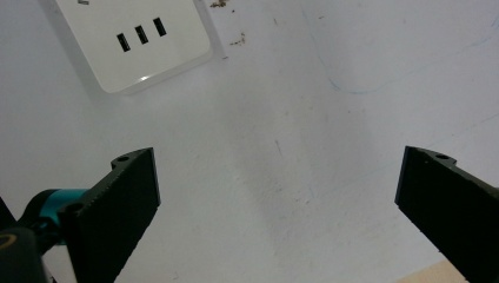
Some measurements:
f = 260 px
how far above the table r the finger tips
To bring its tips level with the table, the hand must descend 11.3 centimetres.
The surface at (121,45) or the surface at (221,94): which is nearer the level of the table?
The one that's lower is the surface at (221,94).
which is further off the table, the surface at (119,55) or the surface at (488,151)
The one that's higher is the surface at (119,55).
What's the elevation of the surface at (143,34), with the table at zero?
The surface at (143,34) is 2.9 centimetres above the table.
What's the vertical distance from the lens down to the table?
The camera is 22.2 centimetres above the table.
